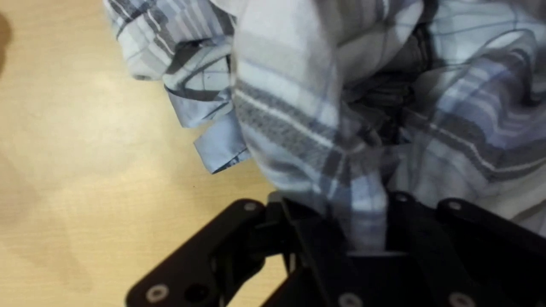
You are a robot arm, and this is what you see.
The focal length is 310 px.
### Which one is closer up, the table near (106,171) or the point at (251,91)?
the point at (251,91)

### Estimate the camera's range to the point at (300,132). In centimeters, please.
11.5 centimeters

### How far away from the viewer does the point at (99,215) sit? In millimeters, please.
305 millimeters

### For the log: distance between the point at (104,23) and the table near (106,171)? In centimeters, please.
12.9 centimeters

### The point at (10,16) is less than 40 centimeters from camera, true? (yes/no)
yes

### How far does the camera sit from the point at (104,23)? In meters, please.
0.252 meters

